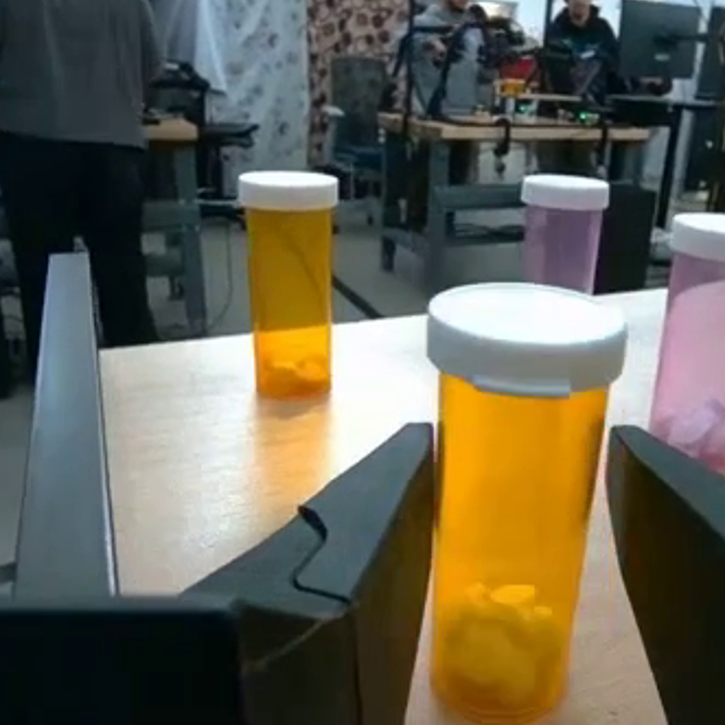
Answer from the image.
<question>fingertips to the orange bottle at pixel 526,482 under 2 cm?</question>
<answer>Yep</answer>
